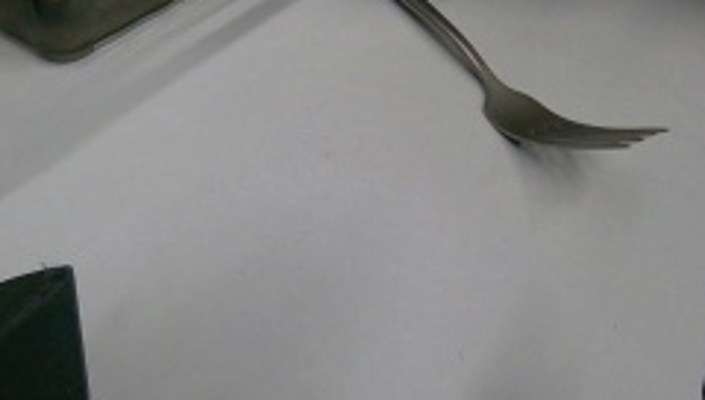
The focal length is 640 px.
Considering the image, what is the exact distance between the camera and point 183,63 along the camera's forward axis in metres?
0.222

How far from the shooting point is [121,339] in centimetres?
14.7

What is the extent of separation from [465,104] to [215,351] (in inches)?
4.99

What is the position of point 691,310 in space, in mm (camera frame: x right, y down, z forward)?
(94, 31, 176)

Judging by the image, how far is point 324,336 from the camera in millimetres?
155

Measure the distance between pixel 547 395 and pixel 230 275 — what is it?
8.4 cm

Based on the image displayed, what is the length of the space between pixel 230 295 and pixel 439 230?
0.063m

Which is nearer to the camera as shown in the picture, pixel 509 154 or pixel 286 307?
pixel 286 307

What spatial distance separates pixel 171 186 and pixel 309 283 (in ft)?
0.168

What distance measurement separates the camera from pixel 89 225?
6.66 inches

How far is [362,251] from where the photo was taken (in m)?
0.175

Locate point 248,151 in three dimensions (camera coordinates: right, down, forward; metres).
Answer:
(-0.032, -0.015, 0.196)

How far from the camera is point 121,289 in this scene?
157mm

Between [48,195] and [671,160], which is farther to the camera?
[671,160]

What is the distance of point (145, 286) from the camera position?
6.22 inches

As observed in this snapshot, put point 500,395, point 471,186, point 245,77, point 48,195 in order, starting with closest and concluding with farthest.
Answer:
1. point 500,395
2. point 48,195
3. point 471,186
4. point 245,77

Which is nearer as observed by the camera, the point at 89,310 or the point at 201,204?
the point at 89,310

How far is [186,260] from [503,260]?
0.087 metres

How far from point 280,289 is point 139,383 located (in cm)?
4.2

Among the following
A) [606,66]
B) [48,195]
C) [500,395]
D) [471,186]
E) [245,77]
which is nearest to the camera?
[500,395]

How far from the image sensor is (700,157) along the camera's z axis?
224mm

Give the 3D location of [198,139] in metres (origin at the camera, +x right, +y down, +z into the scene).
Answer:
(-0.048, -0.018, 0.197)

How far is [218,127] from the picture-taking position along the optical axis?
202 millimetres
